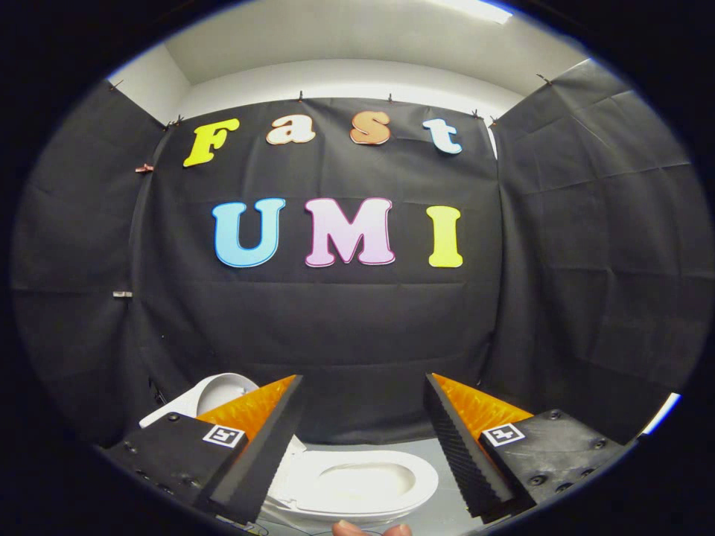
(1) How far from the camera would you say pixel [452, 356] is?
Solution: The depth is 99.8 centimeters.
(2) How far is pixel [325, 239] from where the picture was taken?
Solution: Its depth is about 97.4 centimeters.
(3) Using depth, how far is pixel [220, 373] from pixel [452, 356]?
Solution: Straight line: 108.0 centimeters.
(4) Depth to pixel [509, 228], please.
Solution: Somewhere near 100.8 centimeters.
(5) Pixel [448, 173] and pixel [220, 373]: which is further from the camera?
Solution: My answer is pixel [448, 173].
